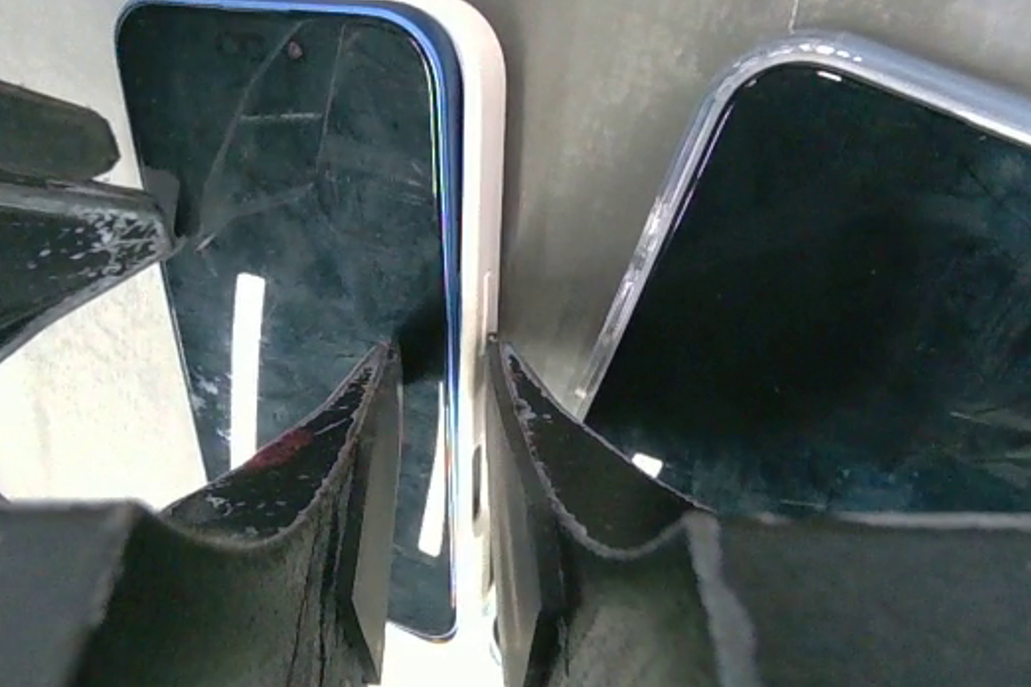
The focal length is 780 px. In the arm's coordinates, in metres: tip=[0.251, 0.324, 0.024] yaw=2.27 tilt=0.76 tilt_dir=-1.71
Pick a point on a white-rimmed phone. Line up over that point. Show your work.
White-rimmed phone: pixel (305, 226)
Spot straight below the gripper: (444, 356)
Offset right in the image ≈ -0.027 m
Offset up in the image ≈ 0.024 m
Image right, in the arm's axes = (cos(yaw), sin(yaw)) = (cos(2.27), sin(2.27)) = (-0.644, 0.765)
Image up, in the arm's axes = (-sin(yaw), cos(yaw)) = (-0.765, -0.644)
Move = offset right × image right + offset up × image up = -0.027 × (-0.644, 0.765) + 0.024 × (-0.765, -0.644) = (-0.001, -0.036) m
Goal = tip + move = (0.251, 0.324) + (-0.001, -0.036) = (0.250, 0.288) m
Length of the move = √((-0.001)² + (-0.036)²) = 0.036 m
Lined up before the move (within 0.02 m)? 0.036 ≥ 0.02, so no
